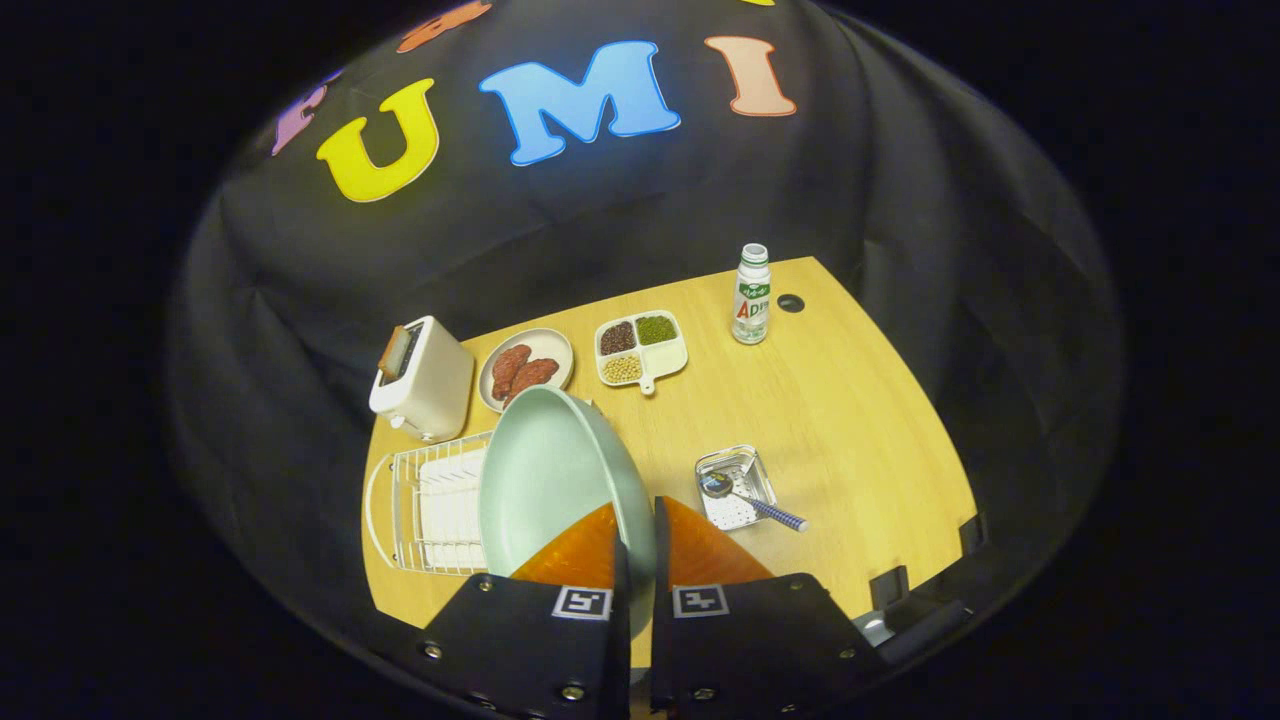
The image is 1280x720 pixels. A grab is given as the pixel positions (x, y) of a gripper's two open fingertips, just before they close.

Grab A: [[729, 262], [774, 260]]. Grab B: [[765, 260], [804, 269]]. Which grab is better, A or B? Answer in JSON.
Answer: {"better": "A", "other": "finger_hits_object"}

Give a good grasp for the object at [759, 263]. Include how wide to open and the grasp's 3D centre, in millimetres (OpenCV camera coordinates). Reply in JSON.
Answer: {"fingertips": [[735, 263], [774, 273]], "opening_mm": 59, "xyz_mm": [146, -166, 414]}

